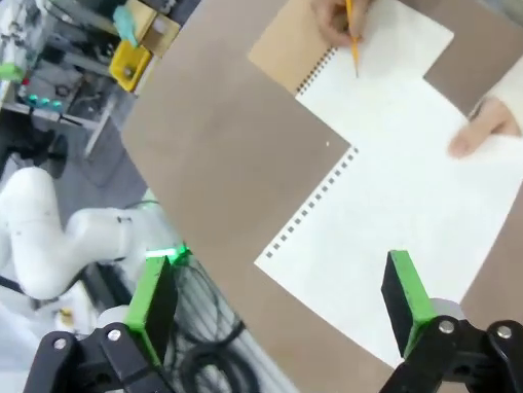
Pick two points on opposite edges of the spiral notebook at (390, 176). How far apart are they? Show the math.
Real size ≈ 34.0 cm
Opposite edges: (300, 301), (447, 100)
Size in the image = √((447 - 300)² + (301 - 100)²) = 249 px
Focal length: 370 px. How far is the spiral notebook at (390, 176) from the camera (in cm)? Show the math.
Distance from the camera = focal length × real size / size in the image = 370 × 34.0 / 249 = 50.5 cm
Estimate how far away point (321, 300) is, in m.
0.499
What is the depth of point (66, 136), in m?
2.496
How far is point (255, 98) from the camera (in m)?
0.594
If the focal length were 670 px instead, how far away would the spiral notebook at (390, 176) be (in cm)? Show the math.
Distance from the camera = focal length × real size / size in the image = 670 × 34.0 / 249 = 91.5 cm
